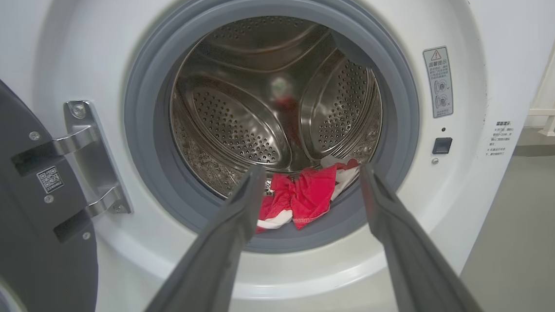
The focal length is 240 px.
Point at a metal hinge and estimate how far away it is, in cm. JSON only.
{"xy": [87, 156], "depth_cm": 24.4}
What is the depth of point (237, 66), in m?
0.585
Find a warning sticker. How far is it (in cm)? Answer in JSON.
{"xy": [437, 82], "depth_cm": 27.1}
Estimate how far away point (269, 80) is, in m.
0.606
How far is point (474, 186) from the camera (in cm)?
32.3
